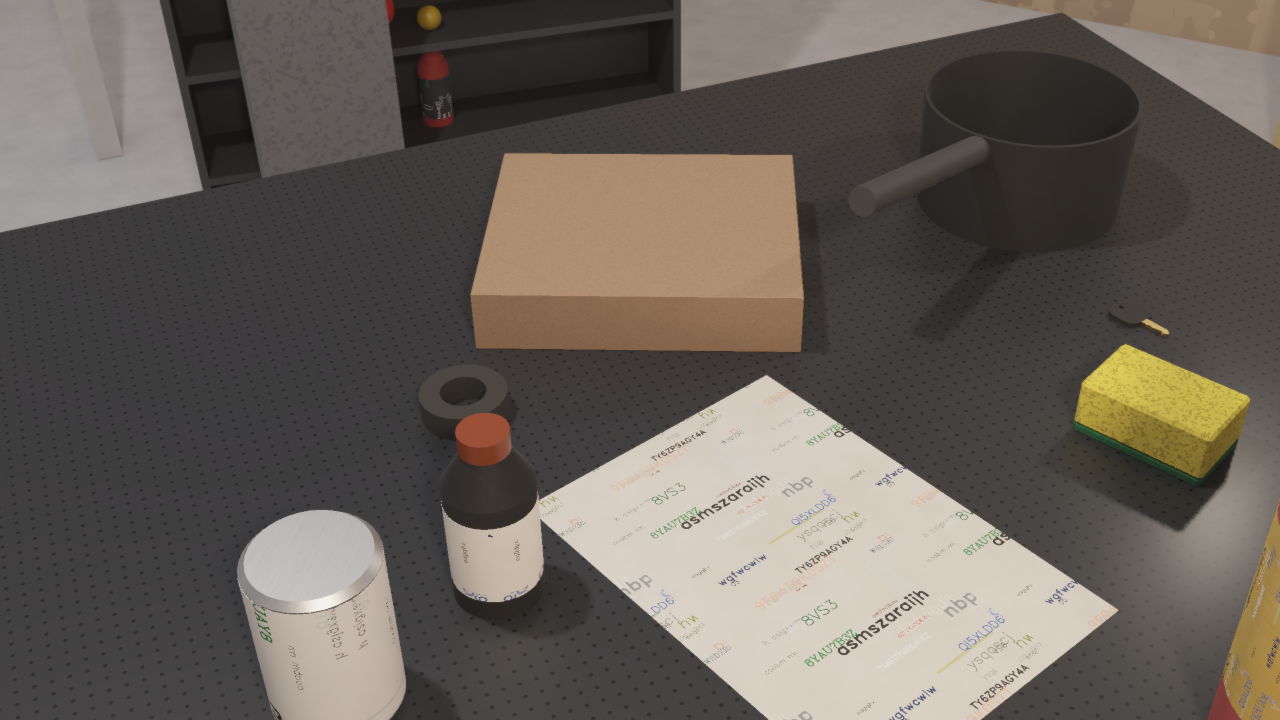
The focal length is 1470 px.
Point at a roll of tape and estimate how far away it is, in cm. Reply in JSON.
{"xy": [461, 388], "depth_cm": 101.9}
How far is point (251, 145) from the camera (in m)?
2.49
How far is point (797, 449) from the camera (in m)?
0.97
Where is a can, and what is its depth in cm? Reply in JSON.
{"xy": [323, 618], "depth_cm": 72.6}
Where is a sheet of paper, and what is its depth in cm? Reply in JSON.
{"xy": [820, 567], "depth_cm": 88.7}
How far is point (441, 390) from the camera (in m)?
1.00
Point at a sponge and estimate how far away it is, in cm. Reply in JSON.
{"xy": [1161, 414], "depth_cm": 93.4}
